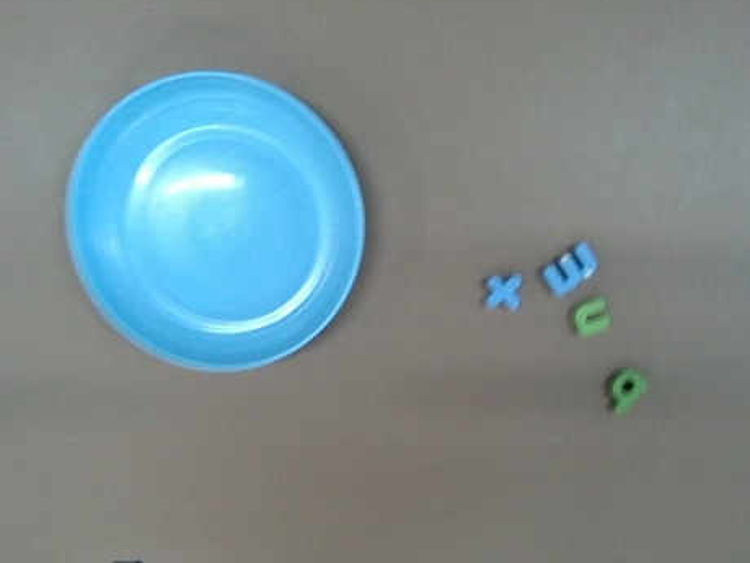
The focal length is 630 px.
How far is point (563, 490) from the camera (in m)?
0.517
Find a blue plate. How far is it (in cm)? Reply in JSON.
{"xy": [219, 214], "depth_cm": 44.5}
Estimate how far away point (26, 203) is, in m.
0.445
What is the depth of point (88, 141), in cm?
40.9
